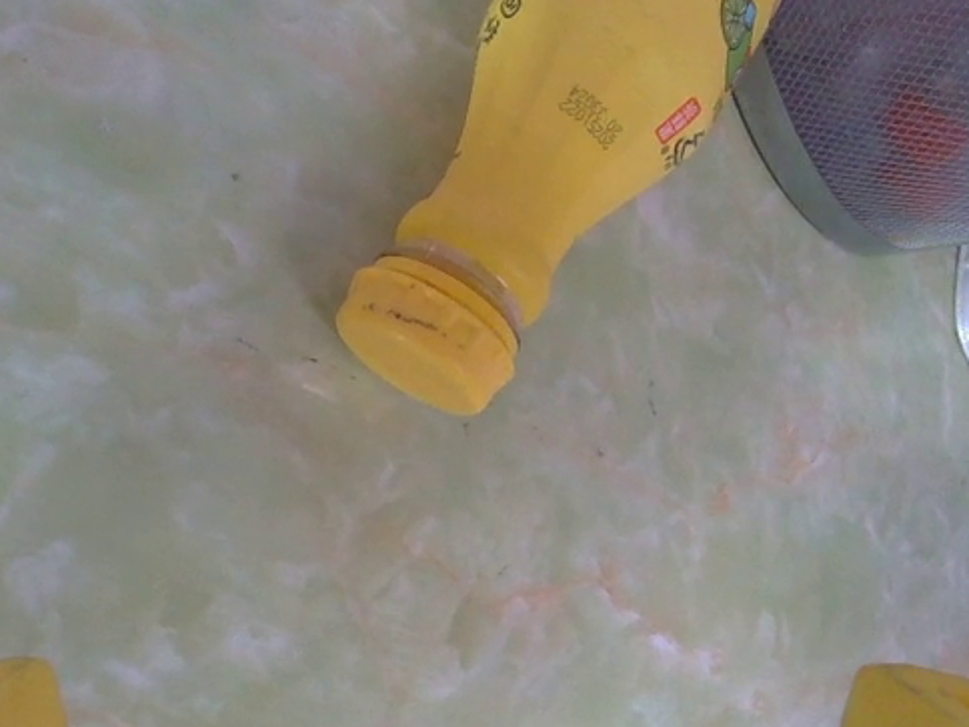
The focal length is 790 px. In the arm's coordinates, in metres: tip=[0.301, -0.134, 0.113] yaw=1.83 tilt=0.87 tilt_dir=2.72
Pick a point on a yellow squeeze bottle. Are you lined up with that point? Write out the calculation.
Yellow squeeze bottle: at (617, 37)
Spot straight below the gripper: (186, 582)
Offset right in the image: about 0.070 m
Offset up in the image: about 0.125 m
Image right, in the arm's axes = (cos(yaw), sin(yaw)) = (cos(1.83), sin(1.83)) = (-0.256, 0.967)
Image up, in the arm's axes = (-sin(yaw), cos(yaw)) = (-0.967, -0.256)
Move = offset right * image right + offset up * image up = 0.070 * (-0.256, 0.967) + 0.125 * (-0.967, -0.256) = (-0.139, 0.036) m
Target = tip + move = (0.301, -0.134) + (-0.139, 0.036) = (0.162, -0.098) m
Distance to move = sqrt((-0.139)^2 + 0.036^2) = 0.144 m
Lined up (within 0.02 m)? 0.144 >= 0.02, so no
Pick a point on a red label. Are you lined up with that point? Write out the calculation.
Red label: at (689, 109)
Spot straight below the gripper: (186, 582)
Offset right in the image: about 0.094 m
Offset up in the image: about 0.115 m
Image right, in the arm's axes = (cos(yaw), sin(yaw)) = (cos(1.83), sin(1.83)) = (-0.256, 0.967)
Image up, in the arm's axes = (-sin(yaw), cos(yaw)) = (-0.967, -0.256)
Move = offset right * image right + offset up * image up = 0.094 * (-0.256, 0.967) + 0.115 * (-0.967, -0.256) = (-0.135, 0.061) m
Target = tip + move = (0.301, -0.134) + (-0.135, 0.061) = (0.166, -0.073) m
Distance to move = sqrt((-0.135)^2 + 0.061^2) = 0.148 m
Lined up (within 0.02 m)? 0.148 >= 0.02, so no
